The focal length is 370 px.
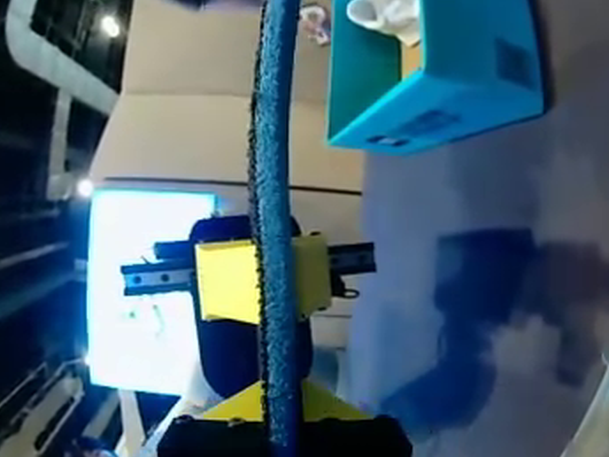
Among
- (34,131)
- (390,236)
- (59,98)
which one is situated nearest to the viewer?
(390,236)

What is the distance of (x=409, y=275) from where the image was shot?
596mm

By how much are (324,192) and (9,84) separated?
4.439 m

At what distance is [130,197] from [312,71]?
1291 mm

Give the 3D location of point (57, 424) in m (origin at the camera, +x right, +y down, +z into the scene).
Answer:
(-3.838, 3.036, 4.287)

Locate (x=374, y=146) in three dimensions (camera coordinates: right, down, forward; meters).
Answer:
(0.114, -0.133, 0.587)

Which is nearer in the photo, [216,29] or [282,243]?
[282,243]

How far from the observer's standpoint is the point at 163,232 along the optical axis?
1.718m

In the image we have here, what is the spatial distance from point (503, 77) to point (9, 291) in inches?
215.25

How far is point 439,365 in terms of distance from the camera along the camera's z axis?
46.7 cm

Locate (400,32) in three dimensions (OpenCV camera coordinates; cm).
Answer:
(16.1, -32.1, 53.9)

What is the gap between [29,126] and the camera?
390.8 centimetres

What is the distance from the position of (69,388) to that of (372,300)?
611.4 cm

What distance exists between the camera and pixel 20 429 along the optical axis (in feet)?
11.538

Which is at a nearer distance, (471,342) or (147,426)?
(471,342)

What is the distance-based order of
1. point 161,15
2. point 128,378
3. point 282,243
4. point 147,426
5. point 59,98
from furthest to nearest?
point 59,98 > point 147,426 > point 161,15 > point 128,378 > point 282,243

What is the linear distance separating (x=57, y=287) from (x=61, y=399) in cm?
183.2

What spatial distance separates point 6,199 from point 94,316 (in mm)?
3552

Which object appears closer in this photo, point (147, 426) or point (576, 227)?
point (576, 227)

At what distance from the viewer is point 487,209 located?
39.7cm

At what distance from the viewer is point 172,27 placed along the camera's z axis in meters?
1.975

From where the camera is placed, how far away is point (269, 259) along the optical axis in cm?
8.1

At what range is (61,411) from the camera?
14.619 feet
